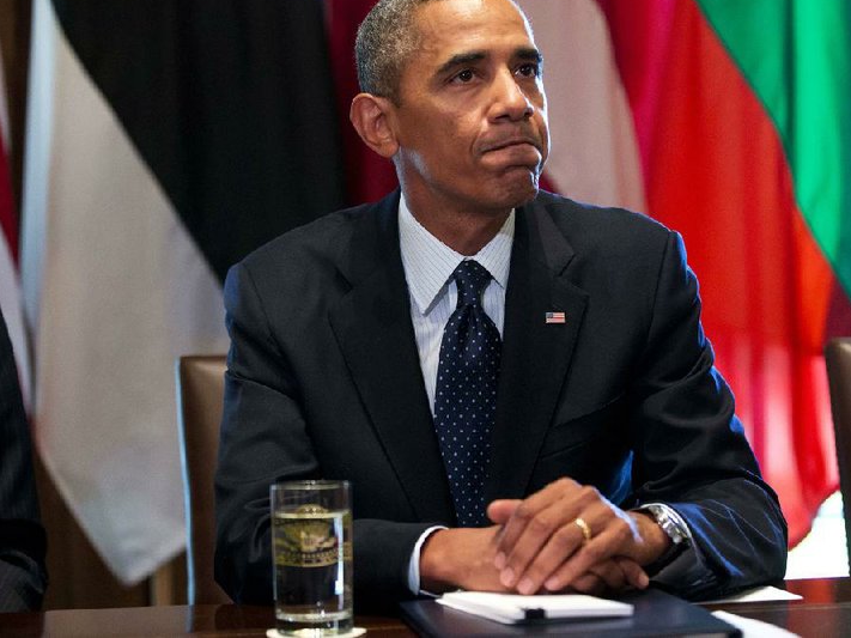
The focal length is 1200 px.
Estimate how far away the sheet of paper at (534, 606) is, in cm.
138.2
